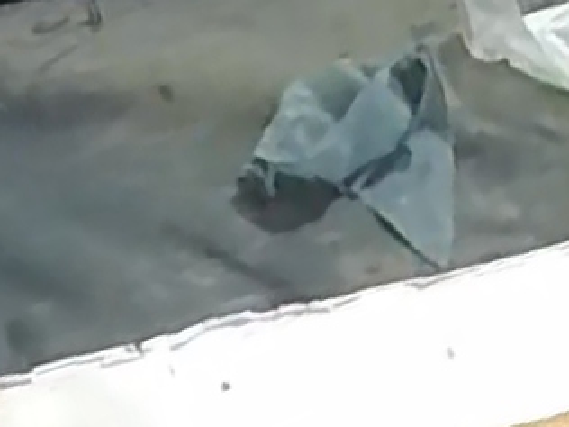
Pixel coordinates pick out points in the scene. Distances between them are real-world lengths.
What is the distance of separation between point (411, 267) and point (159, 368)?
0.270 feet

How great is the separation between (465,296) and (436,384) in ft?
0.101

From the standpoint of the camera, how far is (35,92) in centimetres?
40.3

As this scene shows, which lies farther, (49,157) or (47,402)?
(49,157)

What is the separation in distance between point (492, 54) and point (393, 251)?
3.67 inches

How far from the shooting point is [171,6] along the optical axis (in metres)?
0.436

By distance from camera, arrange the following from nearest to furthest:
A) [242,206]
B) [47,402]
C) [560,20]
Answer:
1. [47,402]
2. [242,206]
3. [560,20]

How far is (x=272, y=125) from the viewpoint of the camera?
388mm

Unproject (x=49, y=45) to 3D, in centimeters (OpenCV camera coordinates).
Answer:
(-7.8, -5.6, 41.6)

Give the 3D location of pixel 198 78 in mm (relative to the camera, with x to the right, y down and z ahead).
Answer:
(-29, -45, 418)

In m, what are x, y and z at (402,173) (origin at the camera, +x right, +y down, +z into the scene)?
(0.037, -0.012, 0.397)

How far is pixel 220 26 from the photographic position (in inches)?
17.13

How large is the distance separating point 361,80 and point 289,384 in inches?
3.99

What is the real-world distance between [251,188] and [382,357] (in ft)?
0.226

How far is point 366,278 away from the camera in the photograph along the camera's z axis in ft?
1.231

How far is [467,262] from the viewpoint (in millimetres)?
382

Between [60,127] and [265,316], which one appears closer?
[265,316]

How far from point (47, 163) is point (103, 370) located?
7.8cm

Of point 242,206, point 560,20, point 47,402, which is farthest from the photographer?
point 560,20

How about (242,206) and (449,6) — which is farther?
(449,6)

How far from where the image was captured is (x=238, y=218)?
1.262 feet

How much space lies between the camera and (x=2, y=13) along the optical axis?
426 mm

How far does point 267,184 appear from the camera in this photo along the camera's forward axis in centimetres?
39.0
